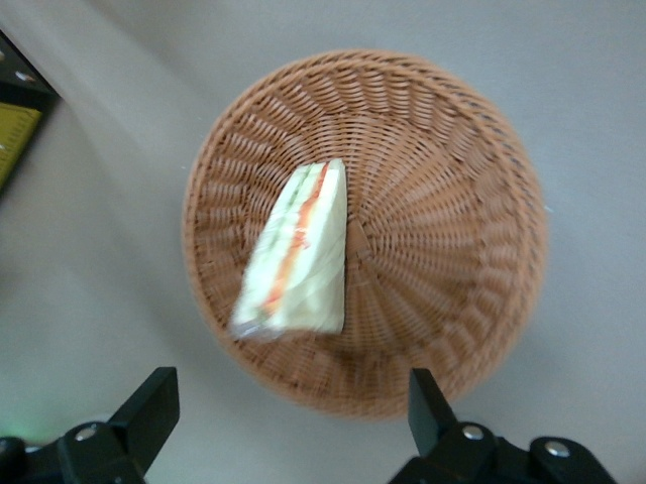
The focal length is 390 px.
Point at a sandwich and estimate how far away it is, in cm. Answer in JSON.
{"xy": [303, 247], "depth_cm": 26.8}
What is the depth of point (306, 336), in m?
0.374
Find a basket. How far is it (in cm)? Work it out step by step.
Location: (444, 222)
Edges: (195, 290), (535, 175)
Size in pixels = sqrt((535 - 195)**2 + (290 - 175)**2) = 359 px
Actual size ~ 28.9 cm
Depth = focal length * actual size / size in pixels = 390 * 28.9 / 359 = 31.4 cm
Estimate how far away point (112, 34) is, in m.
0.411
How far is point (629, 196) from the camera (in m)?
0.295
